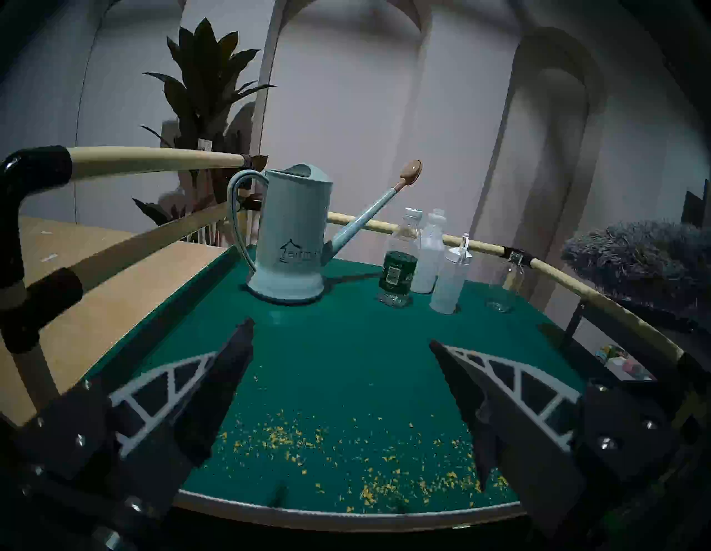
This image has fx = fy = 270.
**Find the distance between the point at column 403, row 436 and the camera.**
I'd say 250 millimetres.

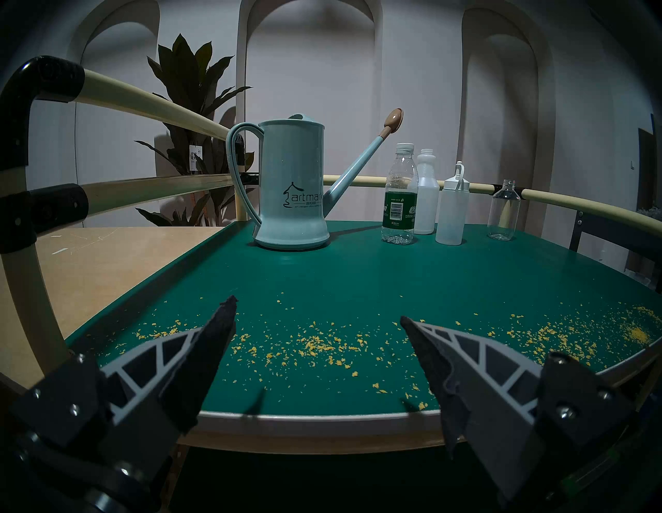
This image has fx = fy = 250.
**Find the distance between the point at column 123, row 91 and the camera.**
I'd say 189 millimetres.

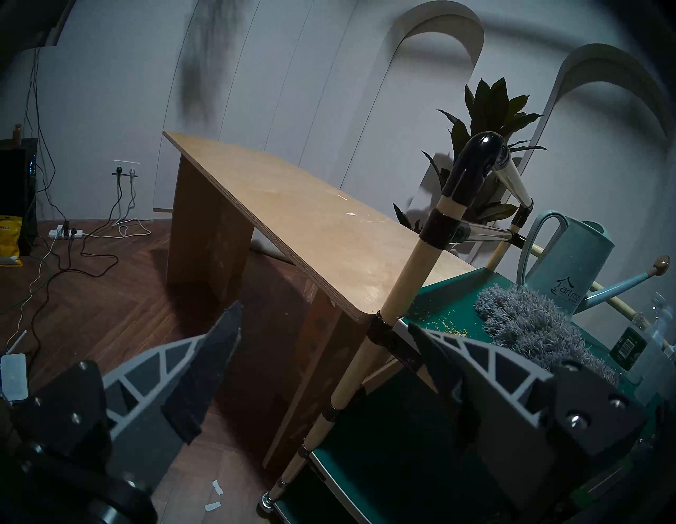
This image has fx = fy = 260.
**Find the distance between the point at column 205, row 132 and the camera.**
I'd say 1722 millimetres.

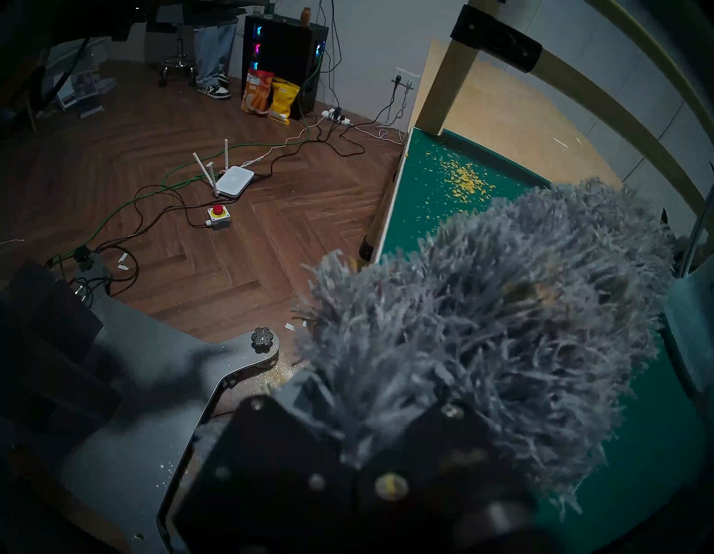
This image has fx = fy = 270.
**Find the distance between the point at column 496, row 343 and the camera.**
I'd say 85 millimetres.

